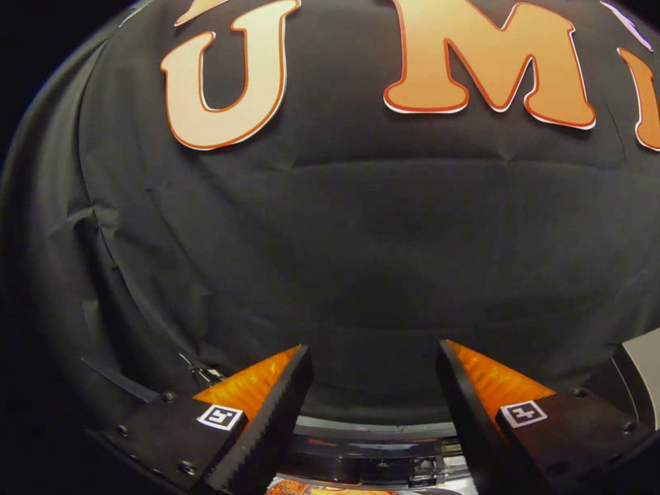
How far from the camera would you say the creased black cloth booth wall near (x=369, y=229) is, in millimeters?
399 millimeters, roughly.
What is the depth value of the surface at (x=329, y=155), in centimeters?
Estimated at 36.1 centimeters.
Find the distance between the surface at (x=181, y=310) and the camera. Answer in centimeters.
It's roughly 62.6 centimeters from the lens.
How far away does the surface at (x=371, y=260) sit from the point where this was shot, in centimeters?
Around 42.2 centimeters.
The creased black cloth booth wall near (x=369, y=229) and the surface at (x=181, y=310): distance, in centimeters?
The distance is about 58.5 centimeters.
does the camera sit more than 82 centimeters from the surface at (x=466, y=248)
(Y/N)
N
